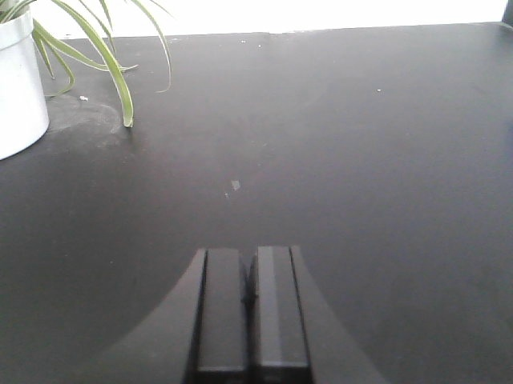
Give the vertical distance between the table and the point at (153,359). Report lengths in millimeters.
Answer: Its height is 161 millimetres.
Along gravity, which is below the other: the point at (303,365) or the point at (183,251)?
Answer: It's the point at (183,251).
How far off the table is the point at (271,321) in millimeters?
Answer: It's 152 millimetres up.
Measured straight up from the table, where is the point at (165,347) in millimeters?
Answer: Its height is 160 millimetres.
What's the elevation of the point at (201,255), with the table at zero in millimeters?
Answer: It's 144 millimetres up.
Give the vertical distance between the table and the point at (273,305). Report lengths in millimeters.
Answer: Its height is 151 millimetres.
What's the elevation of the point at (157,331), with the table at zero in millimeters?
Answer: It's 157 millimetres up.
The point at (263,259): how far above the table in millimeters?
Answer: It's 146 millimetres up.
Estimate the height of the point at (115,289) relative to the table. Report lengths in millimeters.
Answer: Its height is 0 millimetres.
